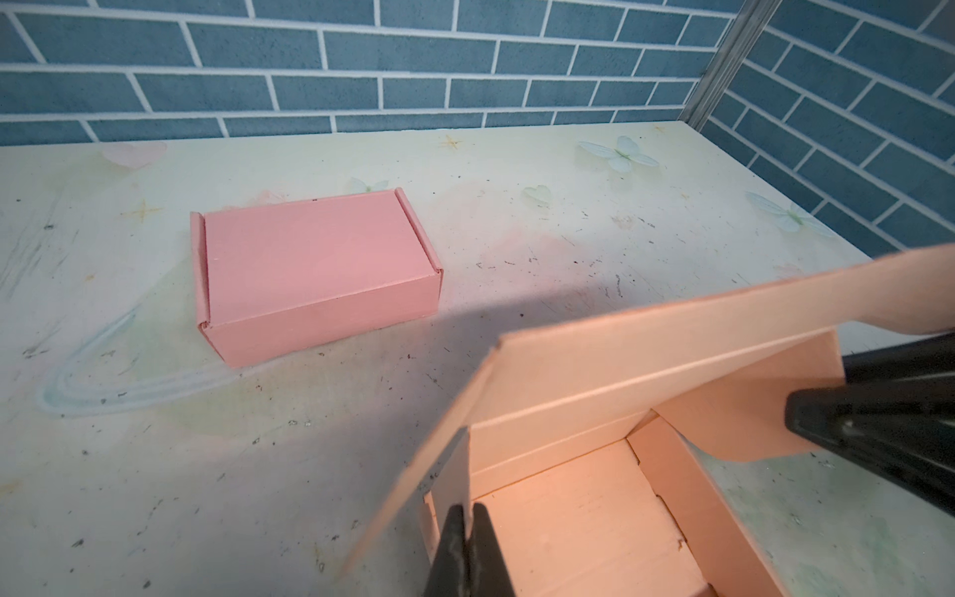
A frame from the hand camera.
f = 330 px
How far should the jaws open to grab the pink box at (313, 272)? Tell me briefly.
Somewhere near 4.3 in.
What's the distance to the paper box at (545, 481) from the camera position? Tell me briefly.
Looks like 8.4 in.
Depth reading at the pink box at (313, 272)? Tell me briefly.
Around 9.0 in.
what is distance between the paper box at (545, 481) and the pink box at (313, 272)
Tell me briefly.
Around 7.9 in.
